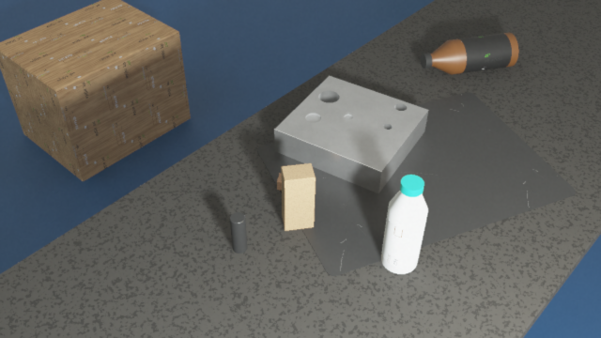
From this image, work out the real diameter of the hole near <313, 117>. around 3cm
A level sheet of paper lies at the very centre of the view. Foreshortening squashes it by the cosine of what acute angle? around 48°
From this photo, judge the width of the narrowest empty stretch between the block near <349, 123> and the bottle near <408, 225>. around 11cm
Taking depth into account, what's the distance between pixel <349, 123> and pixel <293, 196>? around 23cm
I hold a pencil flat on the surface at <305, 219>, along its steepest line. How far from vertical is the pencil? around 0°
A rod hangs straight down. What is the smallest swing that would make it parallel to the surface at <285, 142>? around 0°
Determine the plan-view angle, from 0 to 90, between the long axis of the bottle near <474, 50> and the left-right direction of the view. around 14°
